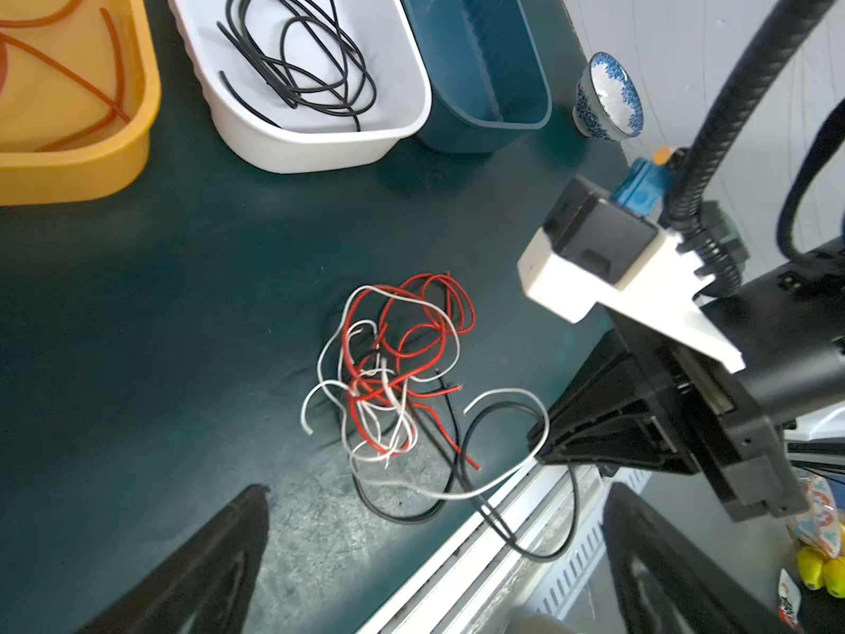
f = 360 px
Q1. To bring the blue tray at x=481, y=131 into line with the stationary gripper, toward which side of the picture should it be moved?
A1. left

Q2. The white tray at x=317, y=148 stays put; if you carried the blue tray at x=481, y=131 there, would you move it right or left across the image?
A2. left

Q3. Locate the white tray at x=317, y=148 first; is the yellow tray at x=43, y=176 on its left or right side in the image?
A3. left

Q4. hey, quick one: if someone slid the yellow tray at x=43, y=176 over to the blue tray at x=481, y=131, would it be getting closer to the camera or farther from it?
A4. farther

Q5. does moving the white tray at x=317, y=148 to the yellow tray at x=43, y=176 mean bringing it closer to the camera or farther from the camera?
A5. closer

